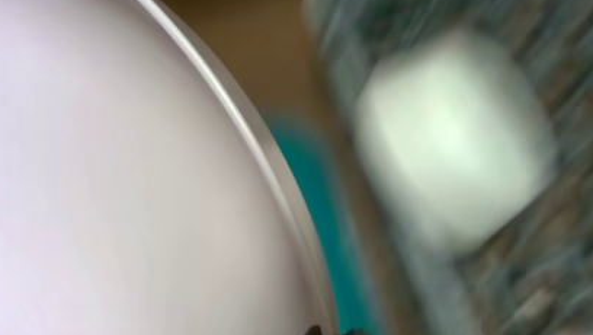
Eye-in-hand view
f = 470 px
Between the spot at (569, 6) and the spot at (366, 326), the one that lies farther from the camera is the spot at (569, 6).
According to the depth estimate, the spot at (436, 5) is 35.1 cm from the camera.
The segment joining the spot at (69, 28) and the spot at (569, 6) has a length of 36.3 cm.
